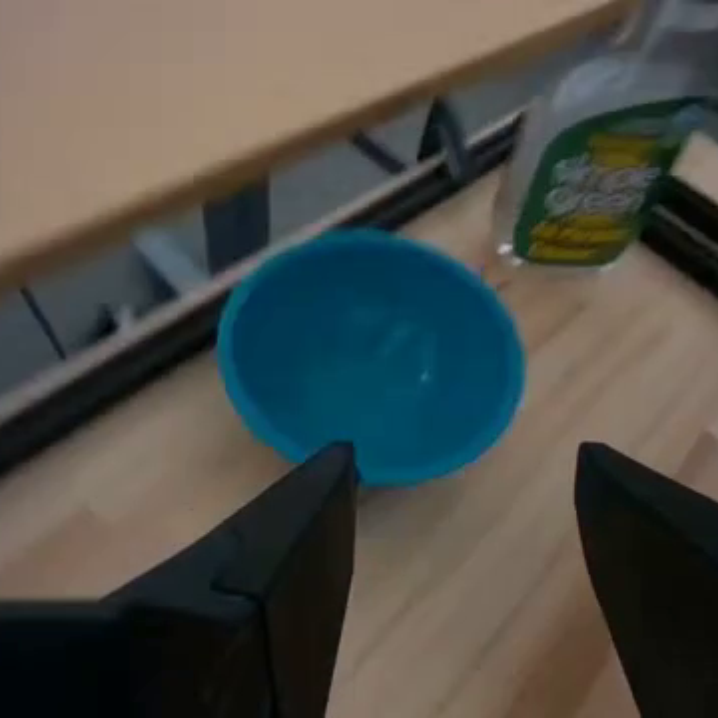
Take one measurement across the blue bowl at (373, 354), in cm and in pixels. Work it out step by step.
Physical span: about 15.7 cm
Edge pixels: (221, 310), (521, 402)
Span in pixels = sqrt((521 - 221)^2 + (402 - 310)^2) = 314 px
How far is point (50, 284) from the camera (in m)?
0.380
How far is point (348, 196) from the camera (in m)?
0.477
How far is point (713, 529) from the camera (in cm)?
7.4
